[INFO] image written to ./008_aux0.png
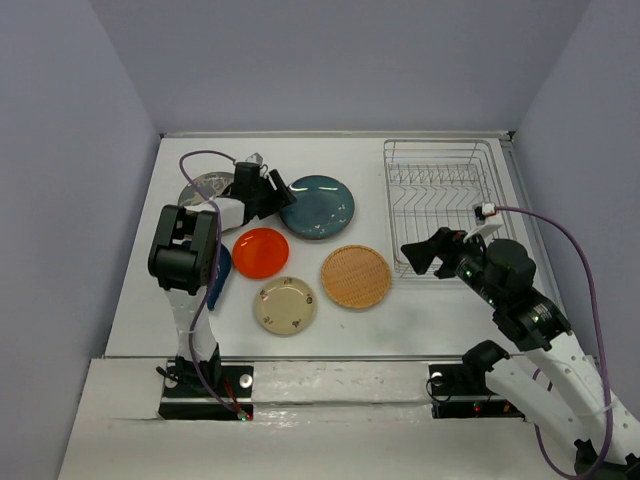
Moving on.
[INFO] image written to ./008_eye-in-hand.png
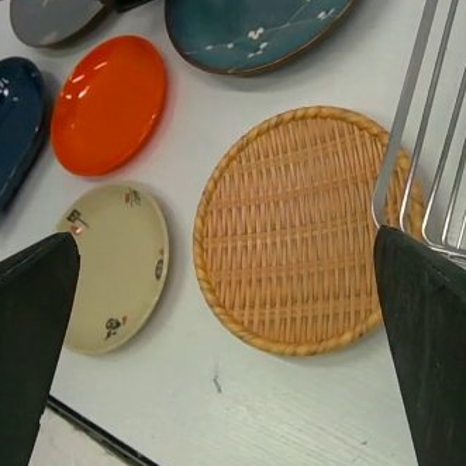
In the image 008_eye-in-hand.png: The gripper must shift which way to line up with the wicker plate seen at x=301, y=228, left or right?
My answer: right.
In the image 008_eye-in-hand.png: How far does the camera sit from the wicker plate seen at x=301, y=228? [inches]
I'd say 15.8 in.
